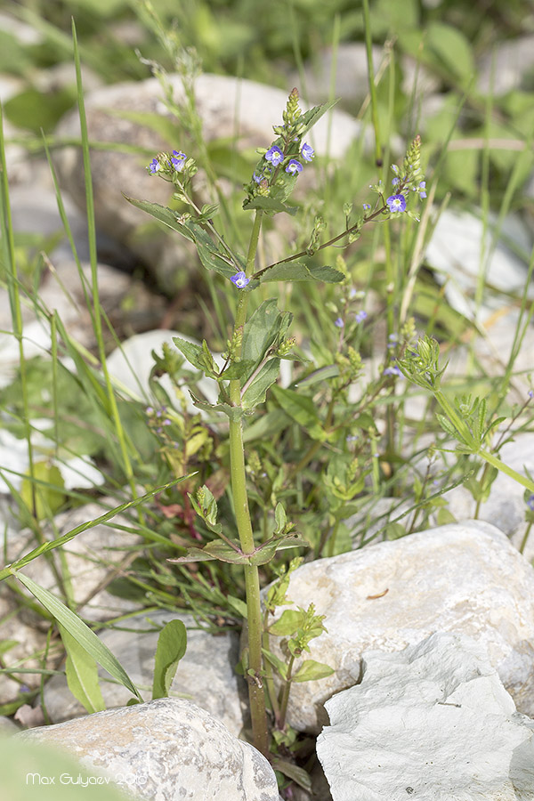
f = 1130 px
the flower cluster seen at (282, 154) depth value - 33 cm
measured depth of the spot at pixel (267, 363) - 36 cm
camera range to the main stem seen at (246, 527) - 35 cm
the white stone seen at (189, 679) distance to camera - 42 cm
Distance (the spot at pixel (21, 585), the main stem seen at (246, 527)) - 18 cm
